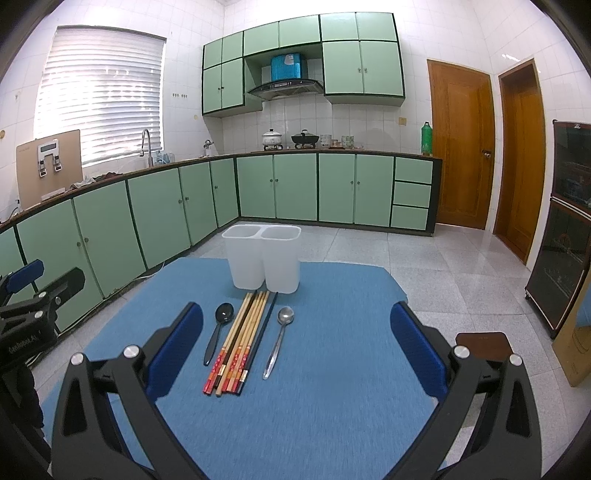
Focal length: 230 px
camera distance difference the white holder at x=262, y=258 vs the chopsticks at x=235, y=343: 4.8 in.
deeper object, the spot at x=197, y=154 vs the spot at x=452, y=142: The spot at x=197, y=154.
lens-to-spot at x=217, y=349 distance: 12.3 in.
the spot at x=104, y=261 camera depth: 42.1 in.
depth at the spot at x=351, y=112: 88.8 in.
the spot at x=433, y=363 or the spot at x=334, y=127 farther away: The spot at x=334, y=127.
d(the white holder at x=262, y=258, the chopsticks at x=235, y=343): 7.0 in.
